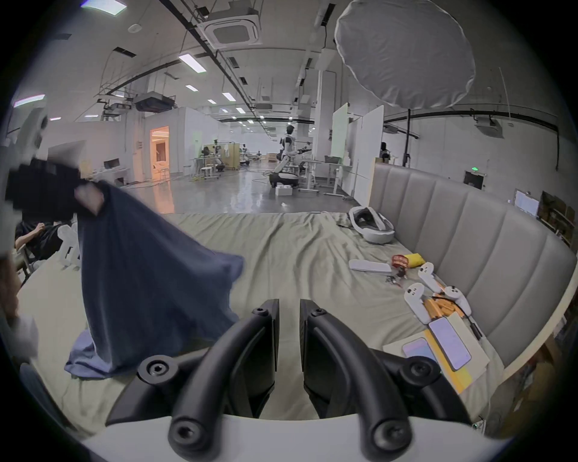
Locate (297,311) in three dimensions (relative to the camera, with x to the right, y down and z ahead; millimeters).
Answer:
(20, 190, 377)

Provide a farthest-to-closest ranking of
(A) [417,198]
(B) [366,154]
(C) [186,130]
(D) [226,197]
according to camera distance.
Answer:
(C) [186,130] → (D) [226,197] → (B) [366,154] → (A) [417,198]

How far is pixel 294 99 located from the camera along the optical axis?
568.5cm

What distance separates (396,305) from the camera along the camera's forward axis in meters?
0.386

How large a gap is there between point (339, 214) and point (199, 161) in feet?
20.543

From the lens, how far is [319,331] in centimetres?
7.2

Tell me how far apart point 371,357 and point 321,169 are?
5.387 m

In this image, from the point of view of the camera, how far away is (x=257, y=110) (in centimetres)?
592.1

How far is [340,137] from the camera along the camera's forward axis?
135.40 inches

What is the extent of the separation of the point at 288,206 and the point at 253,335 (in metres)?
2.854

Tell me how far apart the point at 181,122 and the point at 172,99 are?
1.189 metres

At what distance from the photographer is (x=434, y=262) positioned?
1.600ft

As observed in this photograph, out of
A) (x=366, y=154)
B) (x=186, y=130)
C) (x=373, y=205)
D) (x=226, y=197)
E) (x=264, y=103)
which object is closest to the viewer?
(x=373, y=205)

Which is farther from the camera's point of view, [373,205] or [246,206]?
[246,206]

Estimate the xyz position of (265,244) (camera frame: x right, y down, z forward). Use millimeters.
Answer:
(-89, 50, 648)

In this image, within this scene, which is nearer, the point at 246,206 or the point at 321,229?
the point at 321,229

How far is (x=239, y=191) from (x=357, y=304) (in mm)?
3788

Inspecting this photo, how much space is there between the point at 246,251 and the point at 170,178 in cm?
688.1

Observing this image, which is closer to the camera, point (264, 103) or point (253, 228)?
point (253, 228)

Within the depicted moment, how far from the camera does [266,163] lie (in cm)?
619.7

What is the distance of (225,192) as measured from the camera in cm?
372.3

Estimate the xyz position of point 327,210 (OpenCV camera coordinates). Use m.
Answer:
(0.648, -0.345, 2.785)

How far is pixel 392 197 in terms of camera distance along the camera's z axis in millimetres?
752
